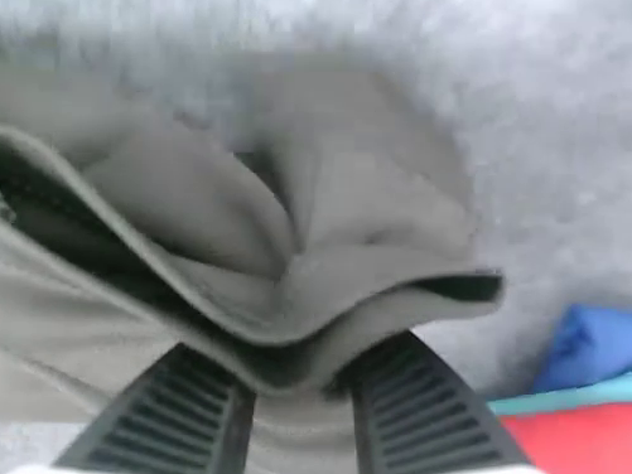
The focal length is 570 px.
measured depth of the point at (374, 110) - 8.8 in
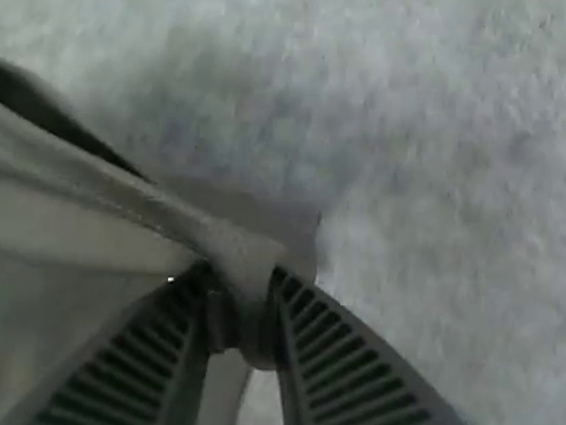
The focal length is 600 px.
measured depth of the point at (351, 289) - 10.2 in
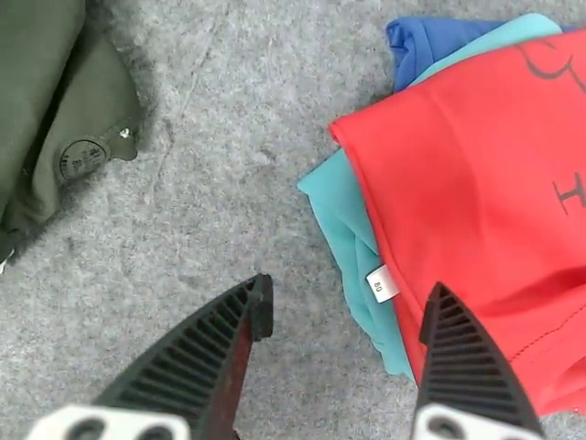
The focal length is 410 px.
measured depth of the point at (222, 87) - 8.7 in
